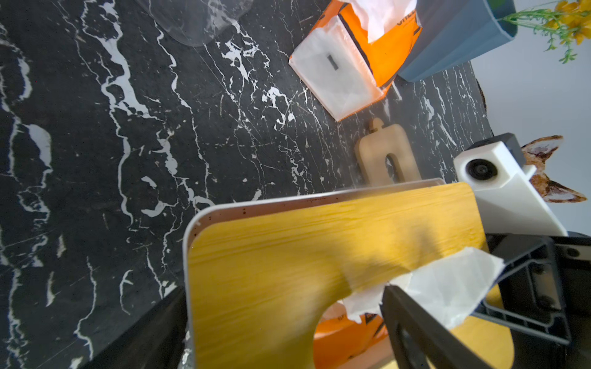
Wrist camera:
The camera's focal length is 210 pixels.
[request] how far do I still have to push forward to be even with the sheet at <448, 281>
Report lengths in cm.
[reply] 1.2 cm
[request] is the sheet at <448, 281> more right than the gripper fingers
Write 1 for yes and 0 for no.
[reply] 1
